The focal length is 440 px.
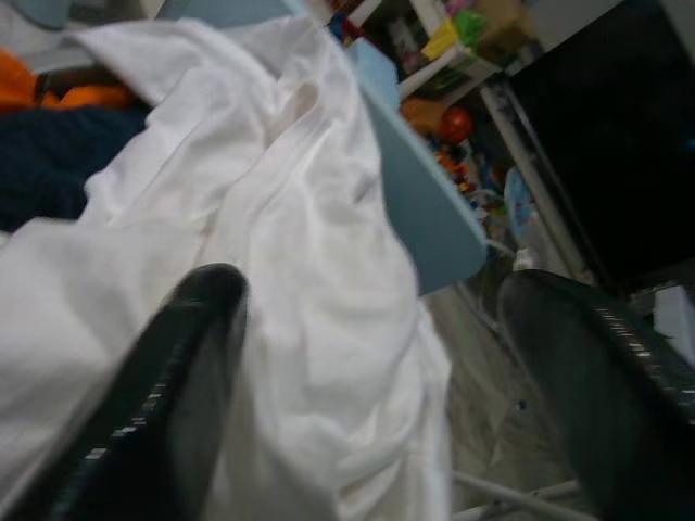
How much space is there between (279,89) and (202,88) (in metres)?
0.065

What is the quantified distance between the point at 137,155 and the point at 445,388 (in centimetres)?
20.0

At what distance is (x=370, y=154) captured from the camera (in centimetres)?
33.4

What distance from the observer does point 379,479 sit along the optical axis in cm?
17.0

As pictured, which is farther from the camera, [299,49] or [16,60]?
[299,49]

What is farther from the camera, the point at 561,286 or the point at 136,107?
the point at 136,107

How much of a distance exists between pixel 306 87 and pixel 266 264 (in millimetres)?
171

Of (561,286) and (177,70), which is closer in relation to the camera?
(561,286)

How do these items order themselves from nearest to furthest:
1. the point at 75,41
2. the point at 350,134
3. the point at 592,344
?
the point at 592,344 < the point at 75,41 < the point at 350,134

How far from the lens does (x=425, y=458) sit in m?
0.194

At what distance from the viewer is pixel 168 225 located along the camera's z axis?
0.613 ft

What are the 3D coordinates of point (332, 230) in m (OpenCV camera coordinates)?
(-0.010, -0.017, 0.235)

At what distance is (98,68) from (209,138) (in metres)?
0.085

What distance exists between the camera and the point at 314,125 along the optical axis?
297 mm

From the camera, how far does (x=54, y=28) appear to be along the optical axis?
952mm

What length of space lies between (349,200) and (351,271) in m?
0.065

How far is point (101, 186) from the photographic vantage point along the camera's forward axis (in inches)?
7.29

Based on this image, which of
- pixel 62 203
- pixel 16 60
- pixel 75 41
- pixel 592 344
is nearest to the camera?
pixel 592 344

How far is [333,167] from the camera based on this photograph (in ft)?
0.929

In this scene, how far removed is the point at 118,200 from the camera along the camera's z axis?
184 millimetres

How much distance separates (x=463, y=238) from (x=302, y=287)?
29.8cm

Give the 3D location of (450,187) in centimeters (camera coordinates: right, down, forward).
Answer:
(9.6, -7.4, 43.7)

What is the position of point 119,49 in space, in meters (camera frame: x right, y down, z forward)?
(-0.136, -0.125, 0.258)
